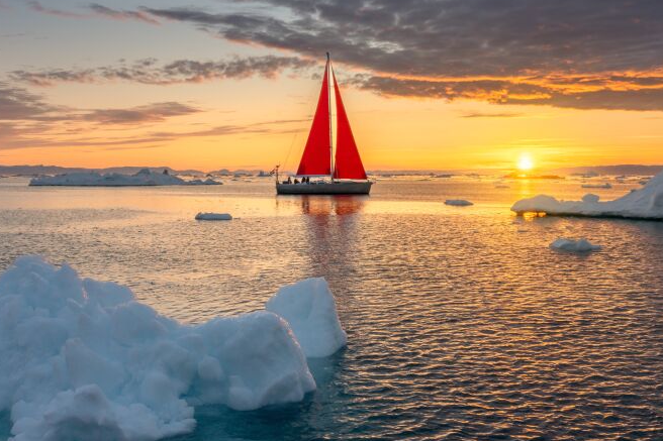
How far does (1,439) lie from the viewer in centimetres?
1155

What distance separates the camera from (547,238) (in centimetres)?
4952

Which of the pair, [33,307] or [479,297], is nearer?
[33,307]

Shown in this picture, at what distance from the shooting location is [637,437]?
39.4ft

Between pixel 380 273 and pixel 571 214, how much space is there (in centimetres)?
4688

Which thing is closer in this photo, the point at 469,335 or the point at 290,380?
the point at 290,380

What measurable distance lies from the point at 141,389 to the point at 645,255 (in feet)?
113

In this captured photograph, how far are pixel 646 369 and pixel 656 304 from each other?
9309 mm

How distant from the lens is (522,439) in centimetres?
1188

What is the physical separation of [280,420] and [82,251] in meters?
32.0

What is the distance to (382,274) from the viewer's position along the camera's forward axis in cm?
3156

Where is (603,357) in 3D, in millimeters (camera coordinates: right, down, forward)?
(7496, 3805, 17266)

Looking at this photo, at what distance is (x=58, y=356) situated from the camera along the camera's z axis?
42.2 feet

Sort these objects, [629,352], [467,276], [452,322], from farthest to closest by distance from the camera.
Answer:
[467,276] > [452,322] > [629,352]

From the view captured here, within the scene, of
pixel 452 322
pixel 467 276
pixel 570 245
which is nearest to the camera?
pixel 452 322

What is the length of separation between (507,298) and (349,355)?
10.8 metres

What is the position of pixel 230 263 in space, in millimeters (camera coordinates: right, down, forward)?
(-5836, 2528, 35267)

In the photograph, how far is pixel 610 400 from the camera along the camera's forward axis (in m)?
14.0

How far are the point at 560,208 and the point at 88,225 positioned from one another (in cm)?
5262

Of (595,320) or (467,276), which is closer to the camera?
(595,320)

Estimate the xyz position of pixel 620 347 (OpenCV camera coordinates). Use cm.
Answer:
(842, 374, 1833)

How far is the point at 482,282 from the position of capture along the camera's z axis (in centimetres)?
2958

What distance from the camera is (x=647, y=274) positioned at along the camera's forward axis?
31.1 meters
